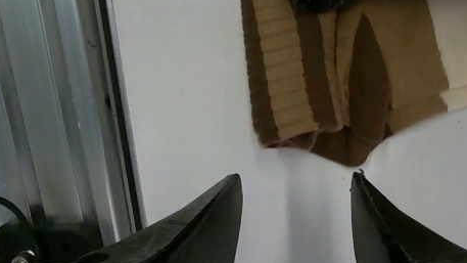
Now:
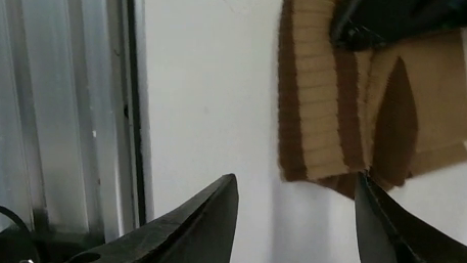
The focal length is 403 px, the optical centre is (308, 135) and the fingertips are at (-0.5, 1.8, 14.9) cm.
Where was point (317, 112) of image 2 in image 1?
[283, 73]
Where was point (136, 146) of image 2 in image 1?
[121, 136]
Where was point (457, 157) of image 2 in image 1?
[434, 108]
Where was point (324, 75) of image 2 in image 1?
[287, 37]
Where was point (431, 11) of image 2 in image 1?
out of view
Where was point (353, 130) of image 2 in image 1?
[321, 89]
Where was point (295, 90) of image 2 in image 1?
[261, 55]
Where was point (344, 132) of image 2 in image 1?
[312, 91]
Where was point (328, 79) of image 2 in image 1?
[291, 41]
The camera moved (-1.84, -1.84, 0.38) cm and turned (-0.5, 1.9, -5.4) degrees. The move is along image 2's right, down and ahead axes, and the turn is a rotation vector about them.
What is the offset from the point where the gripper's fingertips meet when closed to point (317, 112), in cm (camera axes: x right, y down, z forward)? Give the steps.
Match in image 1: (283, 73)
Lens distortion: small
With the camera's turn undone = (283, 73) rotated by (0.5, -1.9, 5.4) degrees = (276, 67)
Parallax in y = 67 − 112 = -45 px
Pixels from centre = 67 − 135 = -68 px
Depth = (focal length × move down − pixels from centre × move ahead) ÷ parallax = (403 × (-1.84) − (-68) × 0.38) ÷ (-45) = (-741.52 − (-25.84)) ÷ (-45) = -715.68 ÷ (-45) = 15.9 cm
Right of the camera = (x − centre x) × depth ÷ focal length = (317 − 308) × 15.9 ÷ 403 = 0.4 cm
Down from the camera = (y − centre y) × depth ÷ focal length = (112 − 135) × 15.9 ÷ 403 = -0.9 cm
Offset = (right, down, depth) − fingertips = (0.4, -0.9, 15.9) − (-0.5, 1.8, 14.9) = (0.9, -2.7, 1.0) cm
Would the fingertips close on that exact spot? no
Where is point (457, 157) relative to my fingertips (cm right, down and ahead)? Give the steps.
Match in image 1: (434, 108)
Lens distortion: small
With the camera's turn undone = (434, 108) rotated by (0.5, -1.9, 5.4) degrees = (422, 116)
Parallax in y = 116 − 157 = -41 px
Pixels from centre = 116 − 135 = -19 px
Depth = (focal length × move down − pixels from centre × move ahead) ÷ parallax = (403 × (-1.84) − (-19) × 0.38) ÷ (-41) = (-741.52 − (-7.22)) ÷ (-41) = -734.3 ÷ (-41) = 17.9 cm
Right of the camera = (x − centre x) × depth ÷ focal length = (457 − 308) × 17.9 ÷ 403 = 6.6 cm
Down from the camera = (y − centre y) × depth ÷ focal length = (157 − 135) × 17.9 ÷ 403 = 1.0 cm
Offset = (right, down, depth) − fingertips = (6.6, 1.0, 17.9) − (-0.5, 1.8, 14.9) = (7.1, -0.8, 3.0) cm
Would the fingertips close on that exact spot? no
